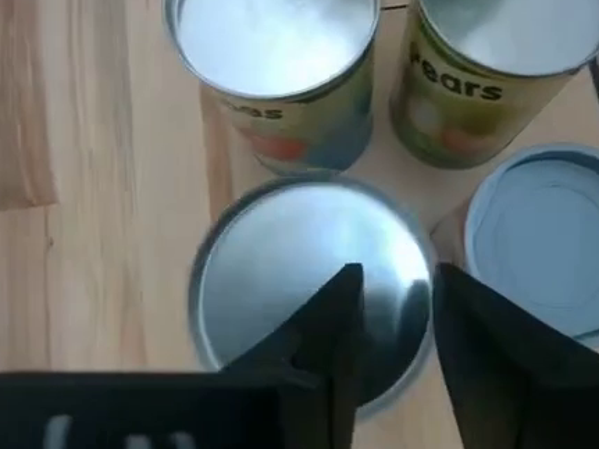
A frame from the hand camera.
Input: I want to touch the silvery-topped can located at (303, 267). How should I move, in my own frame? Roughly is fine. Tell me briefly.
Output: 24mm left, 2mm up and 5mm forward.
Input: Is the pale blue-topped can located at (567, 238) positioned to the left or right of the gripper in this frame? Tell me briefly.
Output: I'm going with right.
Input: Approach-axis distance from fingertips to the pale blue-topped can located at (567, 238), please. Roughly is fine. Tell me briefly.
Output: Around 36mm forward.
